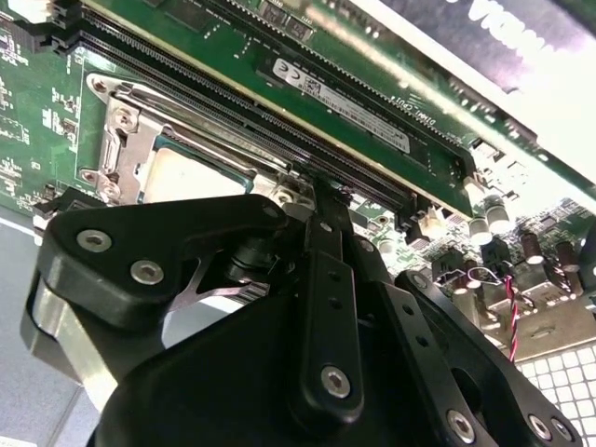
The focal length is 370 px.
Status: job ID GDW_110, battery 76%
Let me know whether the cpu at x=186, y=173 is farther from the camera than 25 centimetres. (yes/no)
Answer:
no
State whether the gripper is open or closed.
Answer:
Closed, or nearly so
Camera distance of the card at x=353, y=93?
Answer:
11.6 centimetres
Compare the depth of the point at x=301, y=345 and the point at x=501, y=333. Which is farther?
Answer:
the point at x=501, y=333
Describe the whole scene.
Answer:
A black robotic gripper with metal screws reaches over a green circuit board. A memory module with a white label sits in a slot beside long black slots, and a square metal-topped processor in a socket is partly hidden behind the gripper. Cylindrical components, a thin red, white and black cable and a white grid-like panel are visible at the right.
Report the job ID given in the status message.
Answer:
GDW_110
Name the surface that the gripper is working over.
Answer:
A green computer motherboard
